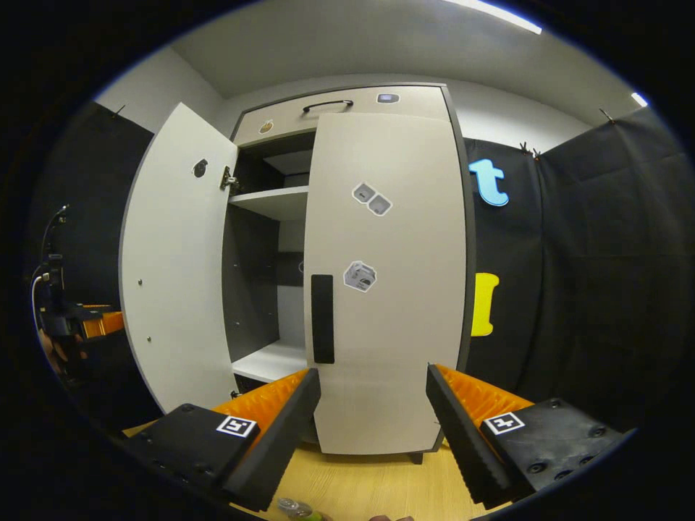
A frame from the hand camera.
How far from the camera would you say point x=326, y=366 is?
34.3cm
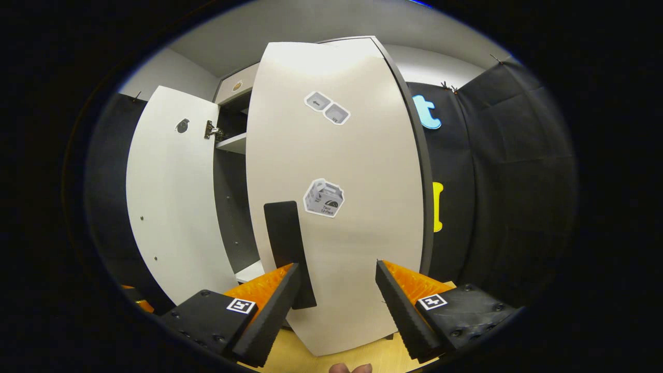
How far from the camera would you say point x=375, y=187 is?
24.4cm
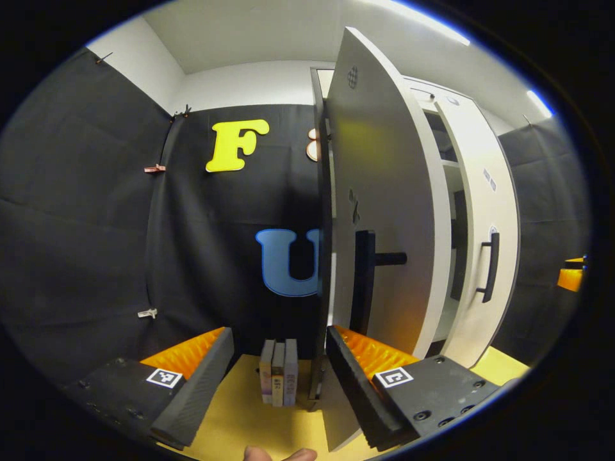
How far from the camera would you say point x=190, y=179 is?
80.1cm
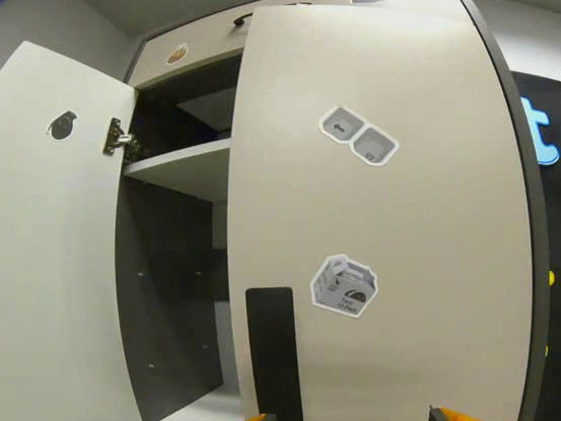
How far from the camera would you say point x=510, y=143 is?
23.3cm
